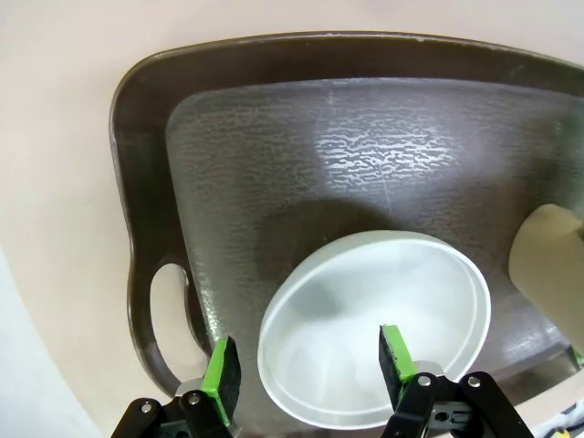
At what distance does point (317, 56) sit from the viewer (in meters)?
0.154

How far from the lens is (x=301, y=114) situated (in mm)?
161

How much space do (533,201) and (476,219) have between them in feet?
0.212

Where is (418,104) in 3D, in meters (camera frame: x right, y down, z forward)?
(0.074, -0.069, 0.169)

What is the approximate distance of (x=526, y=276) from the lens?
0.201 metres

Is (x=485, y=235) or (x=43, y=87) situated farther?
(x=485, y=235)

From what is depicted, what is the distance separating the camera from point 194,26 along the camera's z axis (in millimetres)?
140

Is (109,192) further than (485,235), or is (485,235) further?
(485,235)

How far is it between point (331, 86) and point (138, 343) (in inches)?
7.58

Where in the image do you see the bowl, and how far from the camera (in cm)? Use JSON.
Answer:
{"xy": [365, 302], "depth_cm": 18.3}

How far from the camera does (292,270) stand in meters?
0.192

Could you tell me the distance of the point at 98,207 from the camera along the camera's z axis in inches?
6.34

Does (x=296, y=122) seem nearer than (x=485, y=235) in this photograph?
Yes

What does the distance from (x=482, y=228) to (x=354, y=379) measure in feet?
0.445

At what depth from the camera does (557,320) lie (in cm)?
16.7

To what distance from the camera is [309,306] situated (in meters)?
0.188

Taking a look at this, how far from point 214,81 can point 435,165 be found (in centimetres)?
13.3

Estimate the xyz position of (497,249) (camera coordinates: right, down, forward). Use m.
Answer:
(0.161, 0.018, 0.217)
